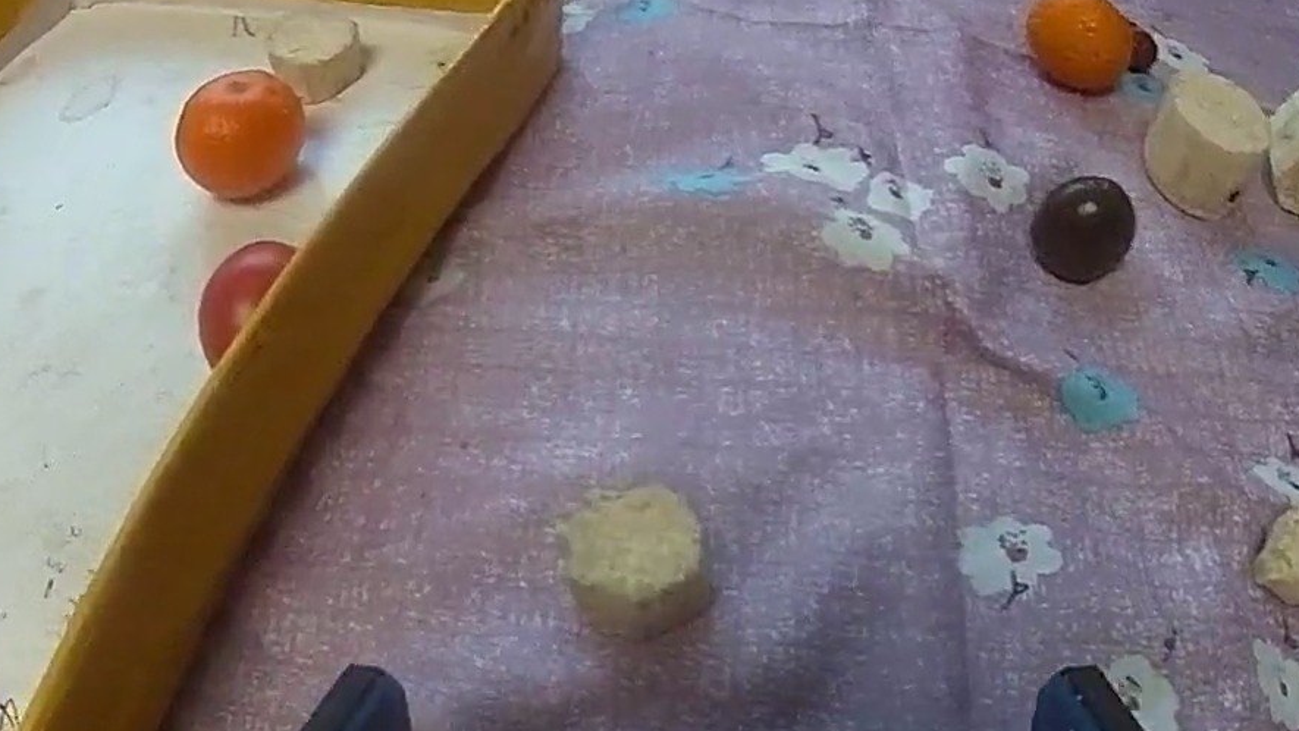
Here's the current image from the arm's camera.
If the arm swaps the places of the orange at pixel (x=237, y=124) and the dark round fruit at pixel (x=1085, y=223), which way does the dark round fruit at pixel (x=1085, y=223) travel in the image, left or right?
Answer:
left
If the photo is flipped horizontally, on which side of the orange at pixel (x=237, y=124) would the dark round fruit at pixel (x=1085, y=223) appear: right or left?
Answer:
left
